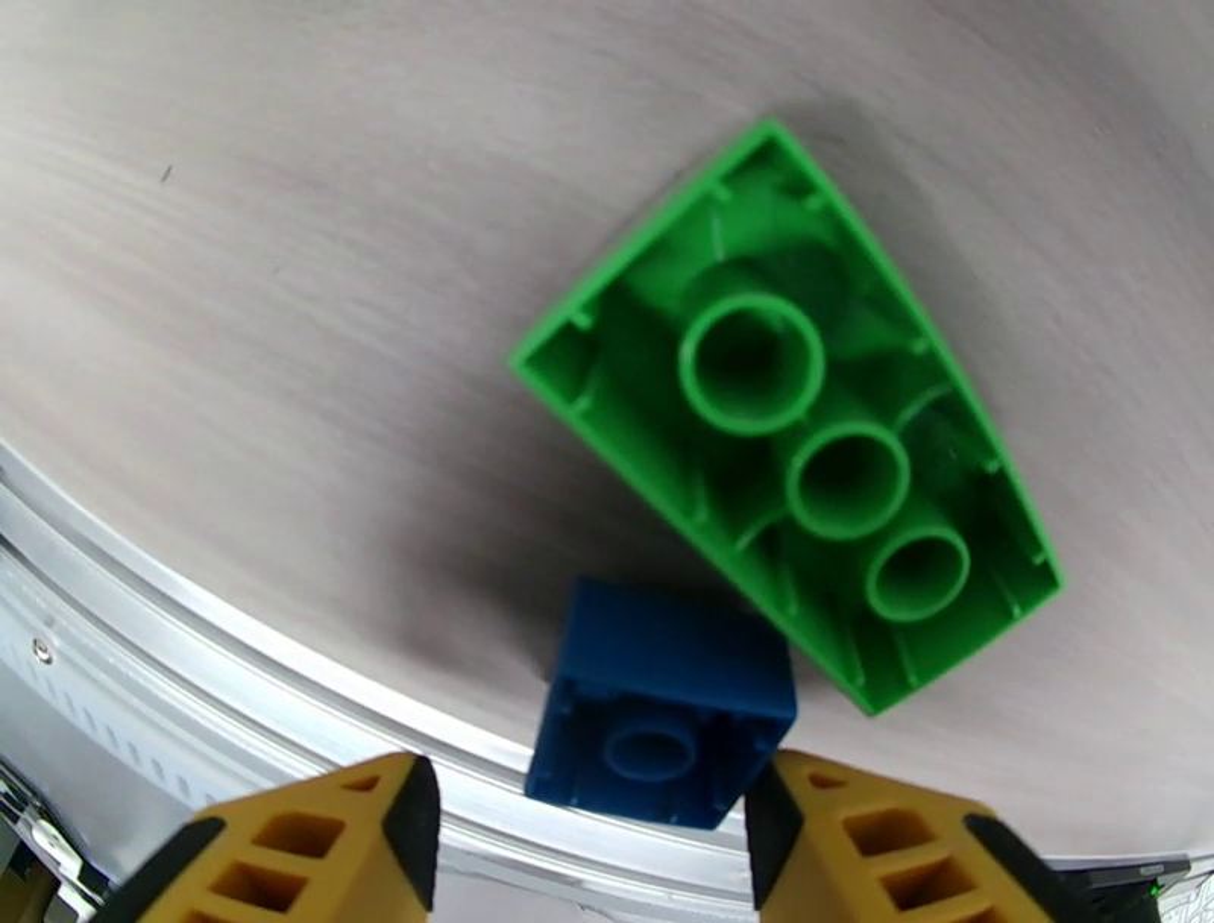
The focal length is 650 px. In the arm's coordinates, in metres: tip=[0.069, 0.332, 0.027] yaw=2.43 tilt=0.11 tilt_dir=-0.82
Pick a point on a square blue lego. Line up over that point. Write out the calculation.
Square blue lego: pixel (673, 697)
Spot straight below the gripper: (614, 787)
Gap right in the image ~ 0.008 m
Gap up in the image ~ 0.026 m
Image right, in the arm's axes = (cos(yaw), sin(yaw)) = (cos(2.43), sin(2.43)) = (-0.757, 0.653)
Image up, in the arm's axes = (-sin(yaw), cos(yaw)) = (-0.653, -0.757)
Move = gap right * image right + gap up * image up = 0.008 * (-0.757, 0.653) + 0.026 * (-0.653, -0.757) = (-0.023, -0.014) m
New position = tip + move = (0.069, 0.332) + (-0.023, -0.014) = (0.046, 0.318) m
Distance to move = sqrt((-0.023)**2 + (-0.014)**2) = 0.027 m
Lined up before the move (within 0.02 m)? 0.027 >= 0.02, so no
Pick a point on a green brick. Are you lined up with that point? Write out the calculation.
Green brick: pixel (748, 360)
Spot straight below the gripper: (614, 787)
Gap right in the image ~ 0.013 m
Gap up in the image ~ 0.066 m
Image right, in the arm's axes = (cos(yaw), sin(yaw)) = (cos(2.43), sin(2.43)) = (-0.757, 0.653)
Image up, in the arm's axes = (-sin(yaw), cos(yaw)) = (-0.653, -0.757)
Move = gap right * image right + gap up * image up = 0.013 * (-0.757, 0.653) + 0.066 * (-0.653, -0.757) = (-0.053, -0.041) m
New position = tip + move = (0.069, 0.332) + (-0.053, -0.041) = (0.016, 0.291) m
Distance to move = sqrt((-0.053)**2 + (-0.041)**2) = 0.067 m
Lined up (within 0.02 m)? 0.067 >= 0.02, so no
